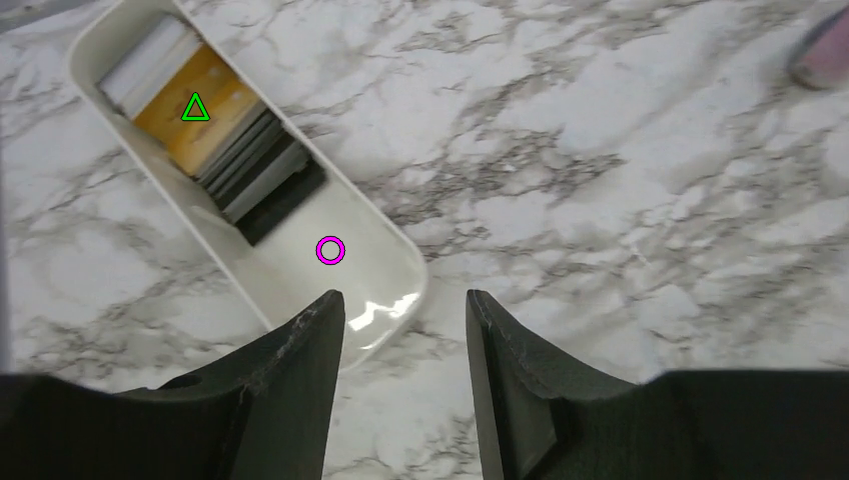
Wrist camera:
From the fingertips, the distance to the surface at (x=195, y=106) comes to 32.9 cm.
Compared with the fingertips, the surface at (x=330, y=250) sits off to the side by 7.1 cm left.
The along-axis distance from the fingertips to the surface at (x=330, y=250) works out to 14.4 cm.
